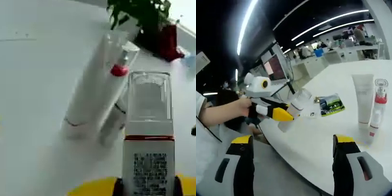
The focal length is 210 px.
camera to the held pump bottle at <148, 176> distance pls
I need it in meters. A rough figure will do. Answer in JSON. Answer: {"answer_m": 0.10}
What's nearer the camera in this picture, pixel <66, 176> or pixel <17, 190>? Answer in JSON. Answer: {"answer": "pixel <17, 190>"}
Please compute the straight-line distance between the white counter at <28, 180> and the held pump bottle at <148, 176>. I need it in meters. A rough figure will do. Answer in JSON. Answer: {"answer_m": 0.20}
